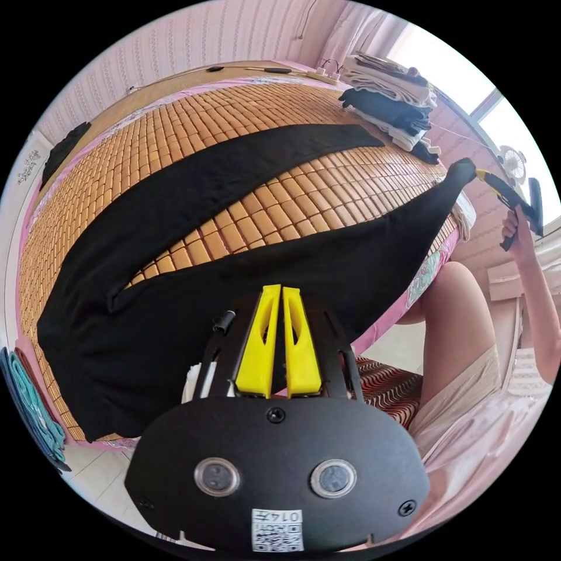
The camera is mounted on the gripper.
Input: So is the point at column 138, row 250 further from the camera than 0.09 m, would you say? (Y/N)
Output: Y
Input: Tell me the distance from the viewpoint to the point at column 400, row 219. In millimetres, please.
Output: Relative to the camera, the point at column 400, row 219 sits at a depth of 286 mm.
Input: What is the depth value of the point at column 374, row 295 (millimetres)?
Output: Along the camera's viewing axis, the point at column 374, row 295 is 245 mm out.
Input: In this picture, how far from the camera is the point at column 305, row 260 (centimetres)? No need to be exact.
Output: In this image, the depth of the point at column 305, row 260 is roughly 23 cm.
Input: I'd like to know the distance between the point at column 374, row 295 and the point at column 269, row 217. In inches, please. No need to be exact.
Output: A string stretched from the point at column 374, row 295 to the point at column 269, row 217 would measure 8 in.
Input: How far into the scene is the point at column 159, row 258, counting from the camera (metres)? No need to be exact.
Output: In camera coordinates, the point at column 159, row 258 has a depth of 0.21 m.
